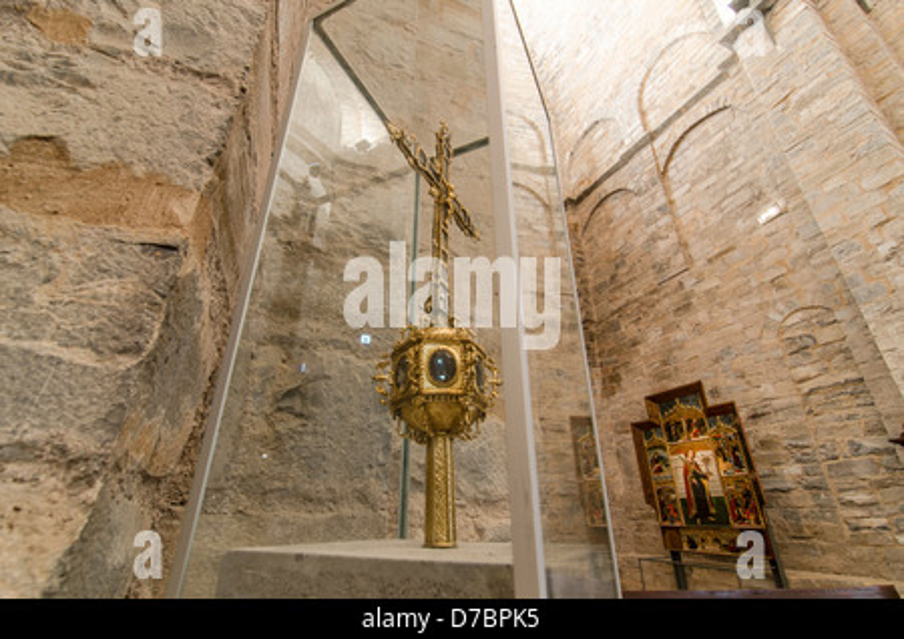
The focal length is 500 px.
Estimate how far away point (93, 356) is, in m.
0.806
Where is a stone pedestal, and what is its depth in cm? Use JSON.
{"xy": [368, 571], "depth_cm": 84.5}
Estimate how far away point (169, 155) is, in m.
0.984
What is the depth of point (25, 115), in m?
0.911
